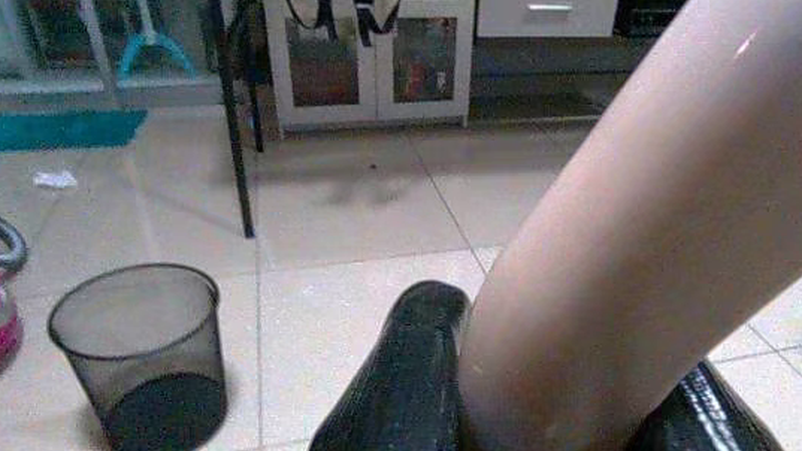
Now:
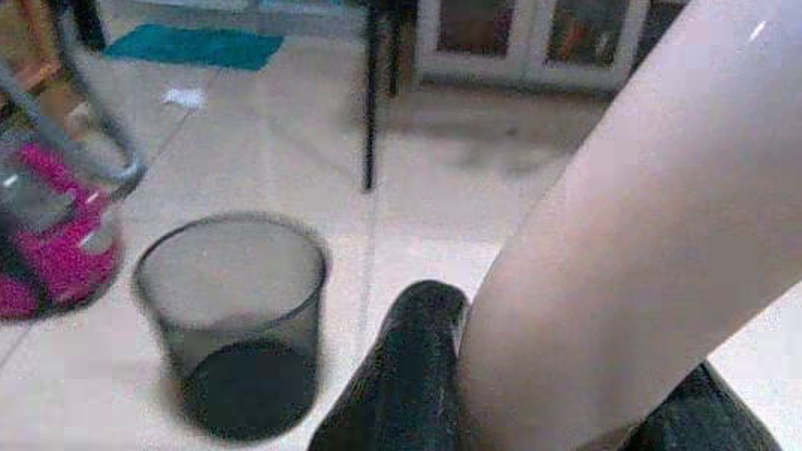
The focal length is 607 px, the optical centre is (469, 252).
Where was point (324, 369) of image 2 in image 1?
[231, 390]
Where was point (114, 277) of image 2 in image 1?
[17, 348]
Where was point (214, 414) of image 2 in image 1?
[138, 437]
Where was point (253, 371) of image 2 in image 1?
[167, 391]
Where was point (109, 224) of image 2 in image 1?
[6, 301]
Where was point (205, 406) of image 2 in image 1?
[126, 437]
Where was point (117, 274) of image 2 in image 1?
[20, 345]
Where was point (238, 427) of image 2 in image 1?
[160, 449]
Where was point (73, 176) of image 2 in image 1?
out of view
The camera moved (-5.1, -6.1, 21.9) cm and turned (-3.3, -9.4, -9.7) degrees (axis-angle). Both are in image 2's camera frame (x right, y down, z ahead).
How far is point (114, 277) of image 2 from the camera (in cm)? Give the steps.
In image 1: (17, 348)
Lens distortion: small
With the camera's turn undone = (17, 348) rotated by (3.3, 9.4, 9.7) degrees = (151, 243)
Shift in x = 151 − 114 = 37 px
Pixels from centre = 151 − 469 = -318 px
Depth = (focal length × move right − pixels from centre × move ahead) / shift = (607 × (-5.1) − (-318) × 21.9) / 37 = (-3095.7 − (-6964.2)) / 37 = 3868.5 / 37 = 104.6 cm
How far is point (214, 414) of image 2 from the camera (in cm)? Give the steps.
In image 1: (138, 437)
Lens distortion: small
With the camera's turn undone = (138, 437) rotated by (3.3, 9.4, 9.7) degrees = (240, 342)
Shift in y = 342 − 414 = -72 px
Pixels from centre = 342 − 252 = 90 px
Depth = (focal length × move down − pixels from centre × move ahead) / shift = (607 × (-6.1) − 90 × 21.9) / (-72) = (-3702.7 − 1971) / (-72) = -5673.7 / (-72) = 78.8 cm
